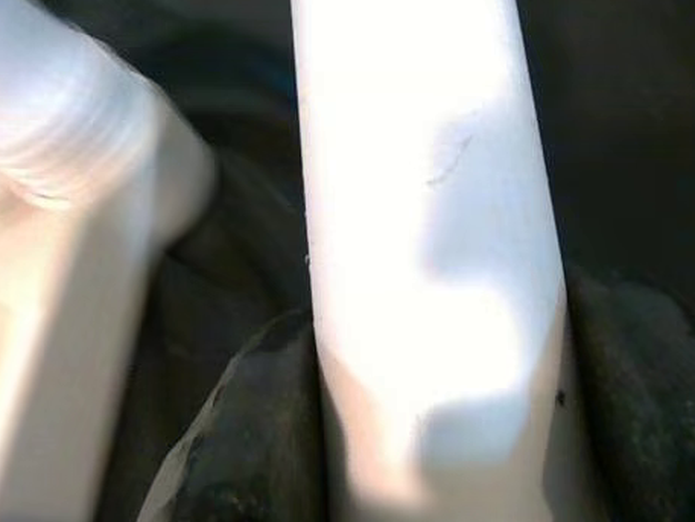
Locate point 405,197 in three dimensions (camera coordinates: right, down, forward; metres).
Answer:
(0.008, -0.009, 0.082)

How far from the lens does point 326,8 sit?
9.7cm

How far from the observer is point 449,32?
90 millimetres

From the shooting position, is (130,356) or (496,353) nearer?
(496,353)

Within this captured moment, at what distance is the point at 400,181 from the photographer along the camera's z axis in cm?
8.3

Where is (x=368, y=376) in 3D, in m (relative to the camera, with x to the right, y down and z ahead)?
(0.003, 0.014, 0.077)

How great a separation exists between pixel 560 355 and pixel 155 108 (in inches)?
6.47

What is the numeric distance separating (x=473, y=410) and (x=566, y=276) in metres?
0.025

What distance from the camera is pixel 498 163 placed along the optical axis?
84mm

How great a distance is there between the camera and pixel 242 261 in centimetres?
19.8

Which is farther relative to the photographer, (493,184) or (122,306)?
(122,306)

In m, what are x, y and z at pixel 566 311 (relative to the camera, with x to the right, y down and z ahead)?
(0.029, 0.007, 0.081)

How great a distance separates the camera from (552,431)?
74 mm

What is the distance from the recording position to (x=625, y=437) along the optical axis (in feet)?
0.221

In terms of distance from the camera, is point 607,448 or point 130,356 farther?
point 130,356

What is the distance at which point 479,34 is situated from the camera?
9.1 centimetres

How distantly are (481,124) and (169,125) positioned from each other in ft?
0.478

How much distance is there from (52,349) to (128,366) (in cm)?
2.3

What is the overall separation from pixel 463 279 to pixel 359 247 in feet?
0.047

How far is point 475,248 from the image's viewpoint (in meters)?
0.079

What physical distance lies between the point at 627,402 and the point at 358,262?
36 millimetres
